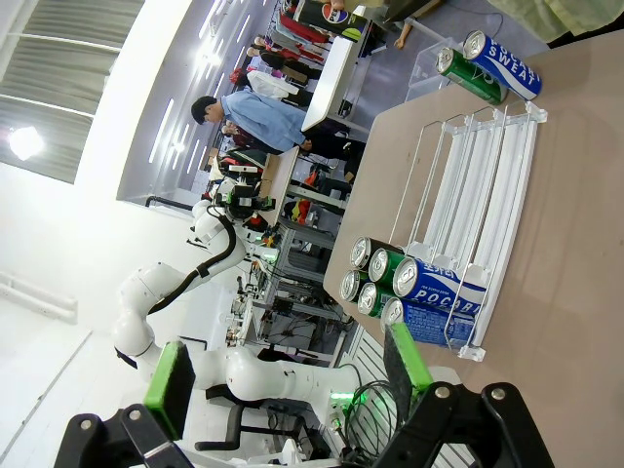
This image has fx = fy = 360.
Where along the depth axis is the surface at (395,191), counting from the camera? Write numbers in words.

one hundred four centimetres

Say whether the surface at (553,201) sits closer to the lens than the surface at (573,311) does.

no

distance camera the surface at (517,78)
Write numbers in words.

fifty-one centimetres

Kindly provide the distance between the surface at (395,191) and the surface at (115,253). Write numbers in words.

three hundred eighty-five centimetres

I want to know how far the surface at (573,311) is from the surface at (71,349). Write numbers in words.

four hundred forty-nine centimetres

Based on this photo, what's the distance between the surface at (517,78) and the surface at (553,201)? Write numbers in words.

twenty-three centimetres

does the surface at (115,253) exceed 500 centimetres in distance from the camera

no

